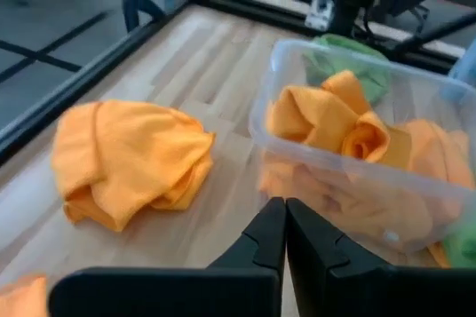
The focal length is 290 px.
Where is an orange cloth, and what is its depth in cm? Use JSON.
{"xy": [131, 160], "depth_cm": 33.2}
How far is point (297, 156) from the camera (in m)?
0.242
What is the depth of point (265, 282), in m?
0.034
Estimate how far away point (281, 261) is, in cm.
6.3
